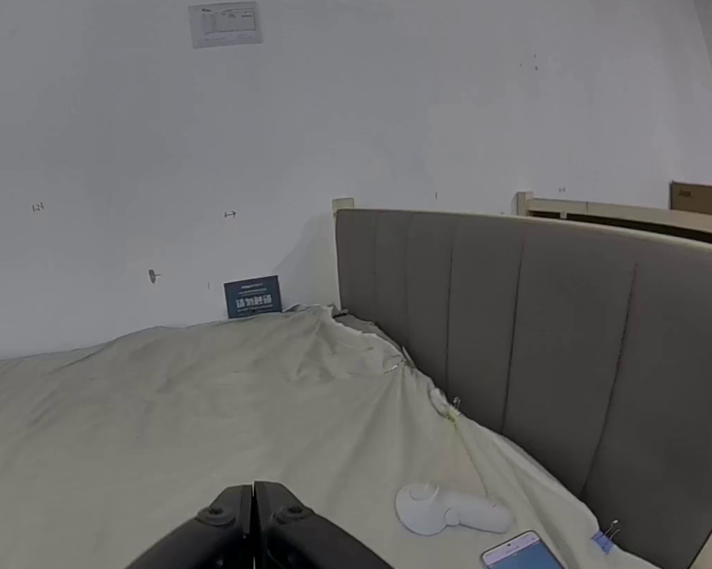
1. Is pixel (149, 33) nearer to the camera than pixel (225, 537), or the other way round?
pixel (225, 537)
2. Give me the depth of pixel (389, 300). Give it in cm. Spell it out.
eighty-seven centimetres
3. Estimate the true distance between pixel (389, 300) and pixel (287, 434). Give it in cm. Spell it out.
forty-one centimetres
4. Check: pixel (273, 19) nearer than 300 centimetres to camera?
yes
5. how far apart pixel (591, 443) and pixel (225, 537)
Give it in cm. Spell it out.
forty-three centimetres
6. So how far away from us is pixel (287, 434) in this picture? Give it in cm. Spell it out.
fifty-six centimetres
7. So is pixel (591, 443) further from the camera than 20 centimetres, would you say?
yes
